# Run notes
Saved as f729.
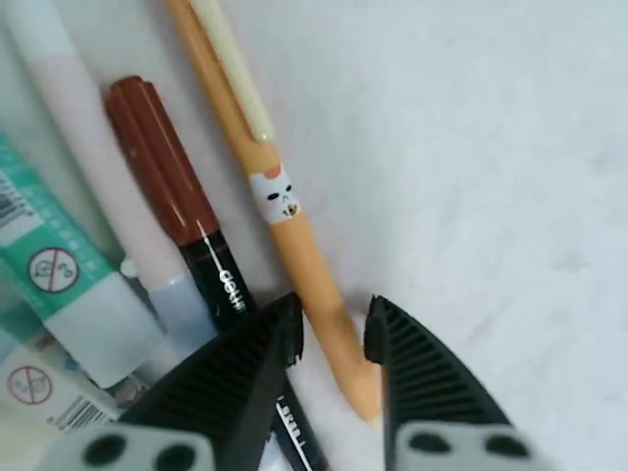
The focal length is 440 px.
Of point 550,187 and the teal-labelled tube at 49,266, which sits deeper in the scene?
point 550,187
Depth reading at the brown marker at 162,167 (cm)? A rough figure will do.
12
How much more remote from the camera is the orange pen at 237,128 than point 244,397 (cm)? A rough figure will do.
3
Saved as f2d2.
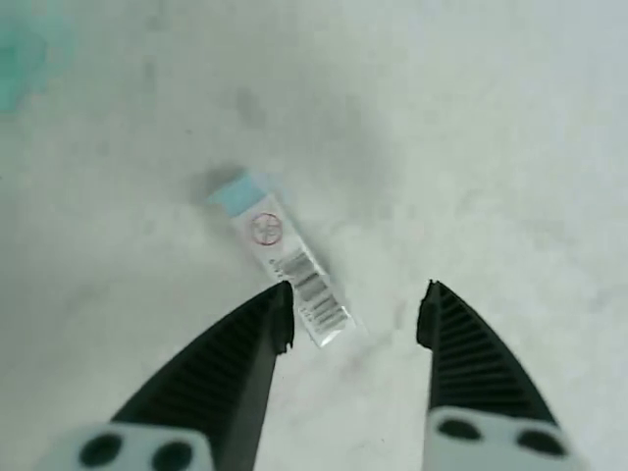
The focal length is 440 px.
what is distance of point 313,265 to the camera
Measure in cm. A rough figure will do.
16
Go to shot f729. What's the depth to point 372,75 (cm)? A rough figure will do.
13
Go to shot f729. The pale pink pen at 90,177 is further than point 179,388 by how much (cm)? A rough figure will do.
3
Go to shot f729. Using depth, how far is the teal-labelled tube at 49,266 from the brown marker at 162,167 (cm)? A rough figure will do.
4
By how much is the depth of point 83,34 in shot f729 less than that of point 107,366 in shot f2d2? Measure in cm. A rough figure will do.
5
